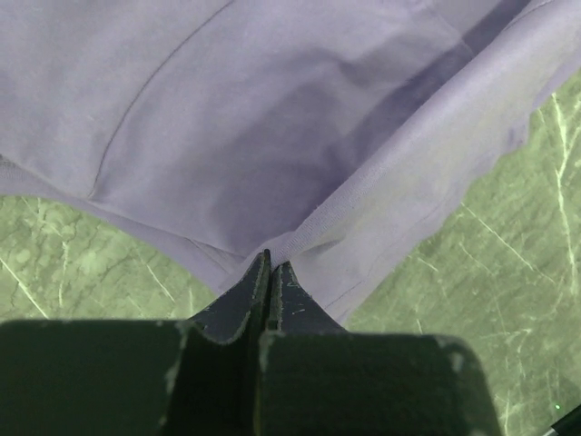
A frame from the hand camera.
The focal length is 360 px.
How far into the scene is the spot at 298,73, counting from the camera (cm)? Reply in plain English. The z-distance from the camera to the spot at 298,73 is 20.2 centimetres.
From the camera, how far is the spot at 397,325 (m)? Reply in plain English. Measured from the camera, the spot at 397,325 is 0.270 metres away.
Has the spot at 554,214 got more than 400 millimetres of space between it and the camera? No
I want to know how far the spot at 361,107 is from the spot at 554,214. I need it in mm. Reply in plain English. The 3D distance between the spot at 361,107 and the spot at 554,214 comes to 169 millimetres.
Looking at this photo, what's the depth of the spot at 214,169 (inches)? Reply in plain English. The depth of the spot at 214,169 is 8.4 inches.
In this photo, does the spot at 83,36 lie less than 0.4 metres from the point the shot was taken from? Yes
